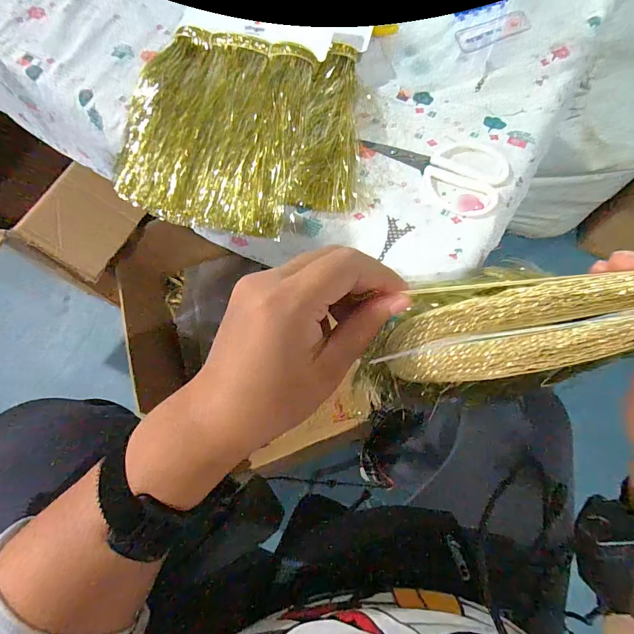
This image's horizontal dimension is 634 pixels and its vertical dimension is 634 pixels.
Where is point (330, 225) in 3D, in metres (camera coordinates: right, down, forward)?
(0.012, -0.084, 0.347)

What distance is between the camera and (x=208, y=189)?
34.7cm

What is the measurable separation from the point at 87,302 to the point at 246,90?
1.060 meters

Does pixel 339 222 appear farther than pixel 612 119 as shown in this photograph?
No

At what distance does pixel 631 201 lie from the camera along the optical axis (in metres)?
0.975

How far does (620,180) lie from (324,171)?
1040 millimetres

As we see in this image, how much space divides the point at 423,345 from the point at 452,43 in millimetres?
383

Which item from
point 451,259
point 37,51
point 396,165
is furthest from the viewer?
point 37,51

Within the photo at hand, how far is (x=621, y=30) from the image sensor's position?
800mm

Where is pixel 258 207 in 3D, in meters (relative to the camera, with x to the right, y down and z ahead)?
(-0.053, -0.099, 0.342)

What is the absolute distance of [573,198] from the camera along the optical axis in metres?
1.021

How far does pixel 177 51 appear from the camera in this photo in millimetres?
377

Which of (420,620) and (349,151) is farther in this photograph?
(349,151)

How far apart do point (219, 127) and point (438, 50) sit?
0.828ft

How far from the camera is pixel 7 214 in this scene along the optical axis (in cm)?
86.9

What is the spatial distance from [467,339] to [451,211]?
0.193m

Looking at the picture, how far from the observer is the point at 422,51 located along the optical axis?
40.4 centimetres

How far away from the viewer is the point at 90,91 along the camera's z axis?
1.314 ft

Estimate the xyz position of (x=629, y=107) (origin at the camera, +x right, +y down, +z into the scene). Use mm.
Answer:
(705, -472, 854)

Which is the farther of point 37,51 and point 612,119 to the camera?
point 612,119

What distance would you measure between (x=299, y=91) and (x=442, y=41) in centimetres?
18.5

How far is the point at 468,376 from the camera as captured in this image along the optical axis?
19.7 cm

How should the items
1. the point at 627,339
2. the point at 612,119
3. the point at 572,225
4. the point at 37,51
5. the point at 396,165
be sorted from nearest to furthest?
1. the point at 627,339
2. the point at 396,165
3. the point at 37,51
4. the point at 612,119
5. the point at 572,225
